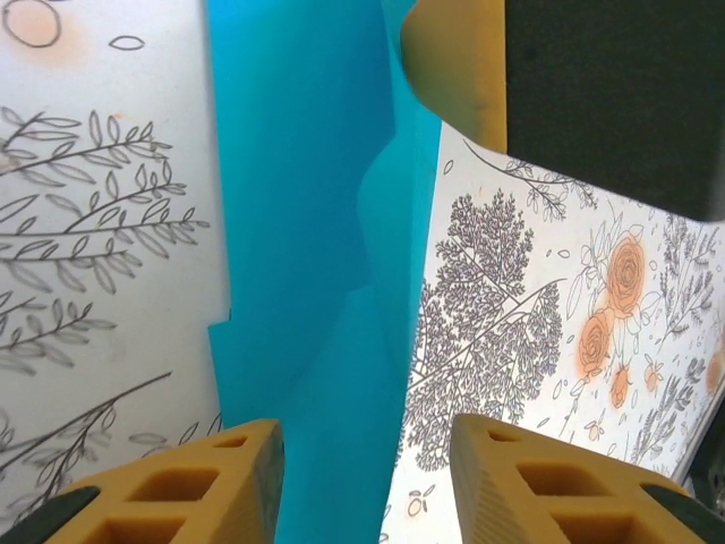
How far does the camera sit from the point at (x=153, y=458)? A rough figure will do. About 7 cm.
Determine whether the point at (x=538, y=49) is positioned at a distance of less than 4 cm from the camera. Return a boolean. False
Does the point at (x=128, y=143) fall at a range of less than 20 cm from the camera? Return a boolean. True
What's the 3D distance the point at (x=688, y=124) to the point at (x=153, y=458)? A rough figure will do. About 10 cm.
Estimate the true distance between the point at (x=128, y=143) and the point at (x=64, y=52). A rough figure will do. About 2 cm.
